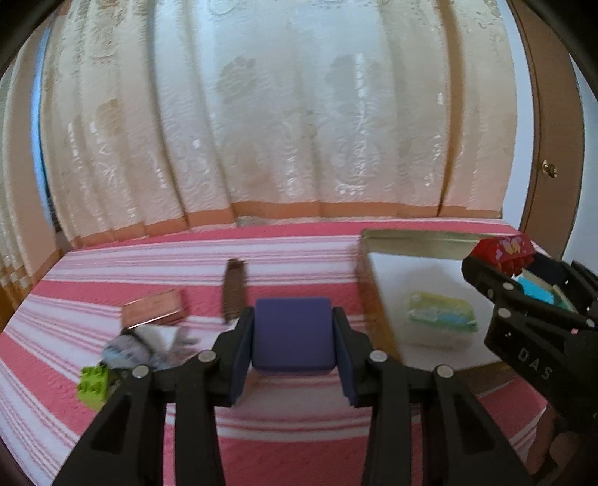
Operator: distance camera the brown bar at pixel (234,290)
I need it in centimetres. A rough figure will do. Just the number.
Robot: 24
Operator: How wide must the gripper open to fit around the brown bar at pixel (234,290)? I need it in centimetres. A rough figure will do. Just the number.
Robot: 3
